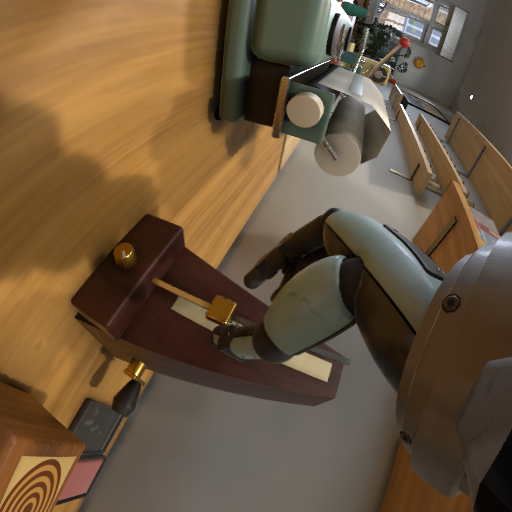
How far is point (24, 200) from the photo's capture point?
0.307 ft

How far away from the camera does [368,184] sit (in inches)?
31.14

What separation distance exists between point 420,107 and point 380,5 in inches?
84.74

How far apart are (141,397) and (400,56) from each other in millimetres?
4680

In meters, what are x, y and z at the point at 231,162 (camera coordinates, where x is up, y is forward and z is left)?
(0.133, 0.355, 0.035)

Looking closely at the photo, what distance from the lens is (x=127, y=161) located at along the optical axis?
0.531 ft

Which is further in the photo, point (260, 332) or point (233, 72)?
point (233, 72)

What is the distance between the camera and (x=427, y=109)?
208.9 cm

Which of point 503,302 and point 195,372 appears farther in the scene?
point 195,372

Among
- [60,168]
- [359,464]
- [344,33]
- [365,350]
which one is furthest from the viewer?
[365,350]

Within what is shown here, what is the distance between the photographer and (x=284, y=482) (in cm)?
28.1

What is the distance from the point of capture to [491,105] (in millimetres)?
1774

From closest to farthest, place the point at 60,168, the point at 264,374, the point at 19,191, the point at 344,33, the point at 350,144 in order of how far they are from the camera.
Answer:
the point at 19,191, the point at 60,168, the point at 264,374, the point at 350,144, the point at 344,33

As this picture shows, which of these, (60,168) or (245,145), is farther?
(245,145)

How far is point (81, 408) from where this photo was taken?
18.3 centimetres

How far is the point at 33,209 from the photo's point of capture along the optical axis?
0.101 metres

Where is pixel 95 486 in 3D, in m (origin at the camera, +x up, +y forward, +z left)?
(-0.341, 0.228, 0.238)

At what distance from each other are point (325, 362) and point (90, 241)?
19.4cm

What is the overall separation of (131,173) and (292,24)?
0.572 feet

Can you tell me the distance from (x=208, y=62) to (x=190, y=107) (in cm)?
4.8

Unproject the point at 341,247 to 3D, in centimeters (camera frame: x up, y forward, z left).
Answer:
(0.3, 8.9, -3.0)

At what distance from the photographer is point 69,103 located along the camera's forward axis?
3.75 inches

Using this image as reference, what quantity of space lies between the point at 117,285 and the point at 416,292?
172 millimetres
